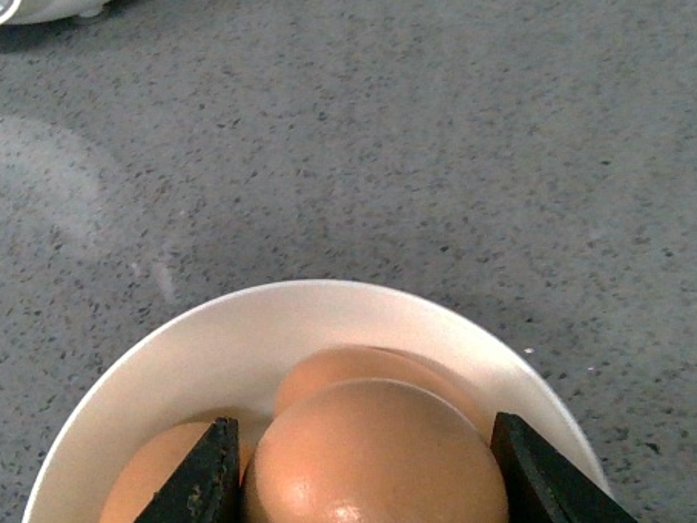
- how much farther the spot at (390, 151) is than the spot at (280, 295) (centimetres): 9.4
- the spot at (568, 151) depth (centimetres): 23.6
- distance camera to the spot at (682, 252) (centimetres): 20.9
